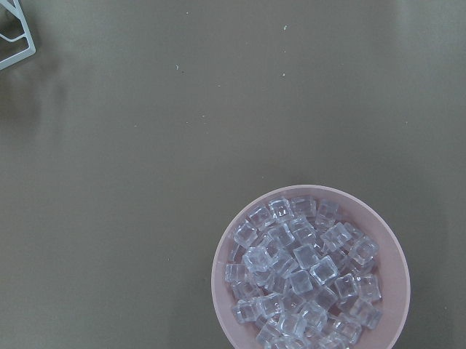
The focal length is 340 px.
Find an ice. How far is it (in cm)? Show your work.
Position in the image: (300, 279)
Opposite edges: (297, 271), (304, 291)
Apparent span = sqrt((304 - 297)^2 + (291 - 271)^2) = 21 px
True span: about 2.2 cm
Depth = focal length * true span / apparent span = 340 * 2.2 / 21 = 35.6 cm
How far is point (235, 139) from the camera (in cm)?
46.8
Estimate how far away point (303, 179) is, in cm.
45.2
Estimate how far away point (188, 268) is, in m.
0.448
